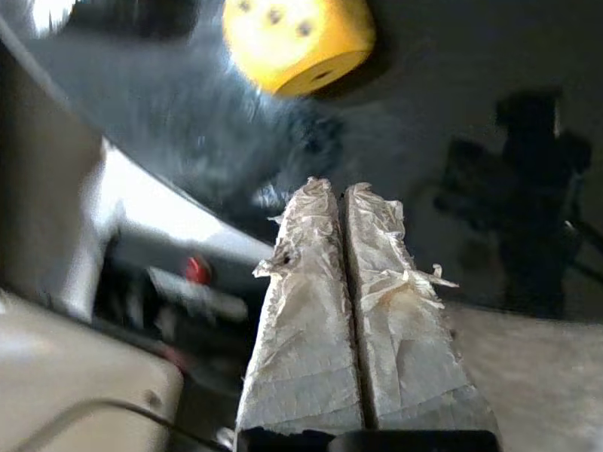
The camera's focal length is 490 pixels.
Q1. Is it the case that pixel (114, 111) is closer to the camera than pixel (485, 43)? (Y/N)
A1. N

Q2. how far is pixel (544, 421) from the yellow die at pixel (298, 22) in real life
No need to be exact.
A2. It's about 654 mm.

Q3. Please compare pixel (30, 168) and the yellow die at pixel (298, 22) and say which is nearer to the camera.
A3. The yellow die at pixel (298, 22) is the nearer one.

